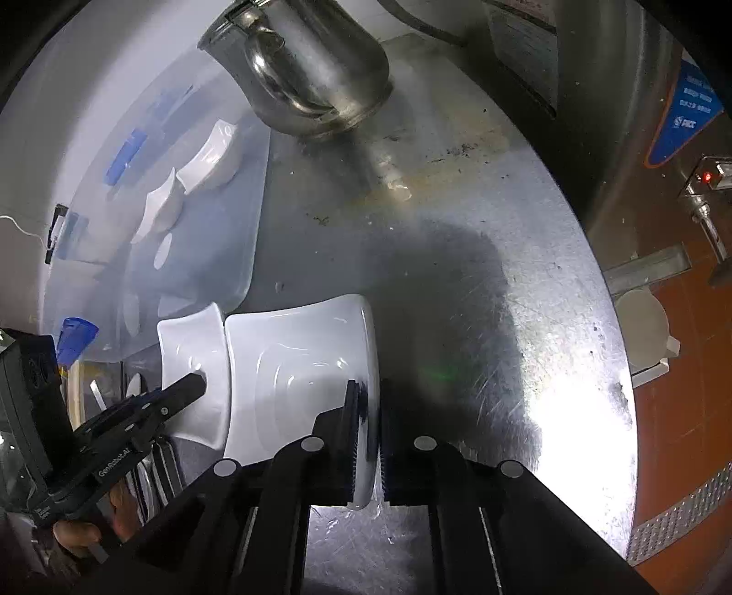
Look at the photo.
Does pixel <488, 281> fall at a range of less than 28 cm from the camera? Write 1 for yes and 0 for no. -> 1
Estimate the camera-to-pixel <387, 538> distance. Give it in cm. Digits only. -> 12.6
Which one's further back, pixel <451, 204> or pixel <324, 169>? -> pixel <324, 169>
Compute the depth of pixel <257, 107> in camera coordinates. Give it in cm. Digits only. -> 16.8
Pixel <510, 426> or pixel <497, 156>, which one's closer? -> pixel <510, 426>
